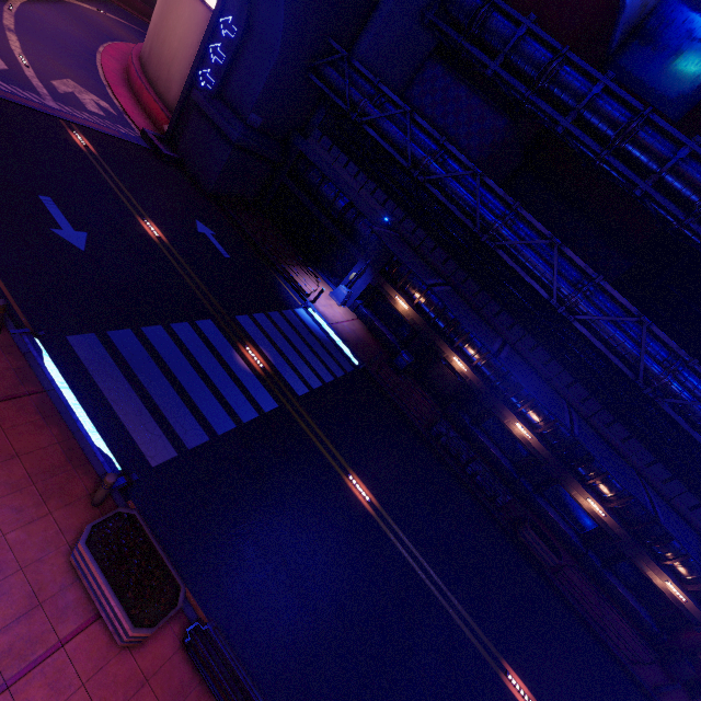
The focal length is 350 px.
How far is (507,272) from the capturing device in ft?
64.7

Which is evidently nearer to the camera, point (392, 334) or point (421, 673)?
point (421, 673)

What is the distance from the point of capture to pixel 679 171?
16438mm

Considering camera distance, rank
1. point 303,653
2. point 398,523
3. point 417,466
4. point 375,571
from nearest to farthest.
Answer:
point 303,653, point 375,571, point 398,523, point 417,466

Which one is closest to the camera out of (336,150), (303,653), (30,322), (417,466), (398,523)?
(303,653)

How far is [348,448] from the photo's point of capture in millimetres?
14109

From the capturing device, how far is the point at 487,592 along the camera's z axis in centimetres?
1355

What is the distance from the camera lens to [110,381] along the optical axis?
9727 millimetres

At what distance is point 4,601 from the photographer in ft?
19.1

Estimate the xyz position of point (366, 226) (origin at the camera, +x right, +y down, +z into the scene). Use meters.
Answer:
(1.00, -7.83, 22.08)

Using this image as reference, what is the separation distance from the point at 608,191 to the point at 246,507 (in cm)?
3088

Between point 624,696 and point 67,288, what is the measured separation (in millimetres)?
26099

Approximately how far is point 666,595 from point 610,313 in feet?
48.4

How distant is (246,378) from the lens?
1317 centimetres

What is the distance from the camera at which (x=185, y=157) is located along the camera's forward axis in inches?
867

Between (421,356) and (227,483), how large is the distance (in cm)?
1468

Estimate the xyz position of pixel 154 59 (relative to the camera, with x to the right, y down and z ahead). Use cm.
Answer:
(-1364, -2029, 2445)

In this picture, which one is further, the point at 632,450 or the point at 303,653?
the point at 632,450

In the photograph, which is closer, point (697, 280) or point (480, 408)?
point (480, 408)

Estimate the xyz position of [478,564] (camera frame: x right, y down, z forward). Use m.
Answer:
(5.20, 8.72, 14.27)

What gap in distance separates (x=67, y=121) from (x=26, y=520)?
64.9 ft

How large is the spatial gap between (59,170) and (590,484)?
96.9 ft

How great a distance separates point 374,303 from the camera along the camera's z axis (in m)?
23.1
